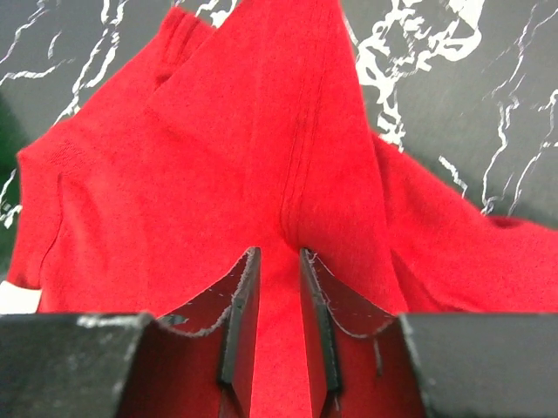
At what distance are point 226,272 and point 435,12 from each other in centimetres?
18.2

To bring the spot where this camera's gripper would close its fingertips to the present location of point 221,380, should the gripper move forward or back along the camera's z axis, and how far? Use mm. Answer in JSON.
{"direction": "back", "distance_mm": 82}

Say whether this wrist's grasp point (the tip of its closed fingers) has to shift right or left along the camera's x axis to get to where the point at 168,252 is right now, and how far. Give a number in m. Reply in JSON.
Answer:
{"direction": "left", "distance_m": 0.062}

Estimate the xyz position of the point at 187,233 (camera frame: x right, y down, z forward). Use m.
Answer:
(-0.053, 0.012, 0.191)

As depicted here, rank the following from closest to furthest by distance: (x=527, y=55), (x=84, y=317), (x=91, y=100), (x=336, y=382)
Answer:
(x=84, y=317) < (x=336, y=382) < (x=527, y=55) < (x=91, y=100)

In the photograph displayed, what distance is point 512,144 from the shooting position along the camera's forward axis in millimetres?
175

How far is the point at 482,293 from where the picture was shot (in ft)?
0.522

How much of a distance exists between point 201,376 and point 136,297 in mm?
155

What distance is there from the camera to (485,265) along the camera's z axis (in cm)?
15.5

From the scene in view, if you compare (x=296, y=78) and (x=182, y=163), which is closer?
(x=296, y=78)

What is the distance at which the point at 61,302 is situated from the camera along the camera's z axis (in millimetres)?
195

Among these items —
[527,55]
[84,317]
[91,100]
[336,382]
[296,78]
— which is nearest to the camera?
[84,317]

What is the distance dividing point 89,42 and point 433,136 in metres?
0.211

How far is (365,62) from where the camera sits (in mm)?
186

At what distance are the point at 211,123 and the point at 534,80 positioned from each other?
6.67 inches

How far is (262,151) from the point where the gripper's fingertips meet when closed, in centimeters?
5.0

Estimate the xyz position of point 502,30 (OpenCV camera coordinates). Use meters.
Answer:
(0.117, -0.097, 0.179)

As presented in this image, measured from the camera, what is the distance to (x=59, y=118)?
0.207 meters

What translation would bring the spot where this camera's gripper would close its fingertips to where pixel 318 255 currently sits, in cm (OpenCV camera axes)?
(1.8, 0.0, 0.4)

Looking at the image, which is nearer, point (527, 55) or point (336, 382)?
point (336, 382)

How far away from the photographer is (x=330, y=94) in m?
0.150

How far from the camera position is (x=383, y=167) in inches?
6.53

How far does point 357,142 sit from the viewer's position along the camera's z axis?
6.08 inches

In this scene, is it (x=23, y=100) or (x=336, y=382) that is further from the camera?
(x=23, y=100)

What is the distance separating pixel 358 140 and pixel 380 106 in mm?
43

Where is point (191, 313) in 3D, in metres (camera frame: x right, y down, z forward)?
(-0.022, 0.024, 0.081)

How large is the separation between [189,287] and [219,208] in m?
0.047
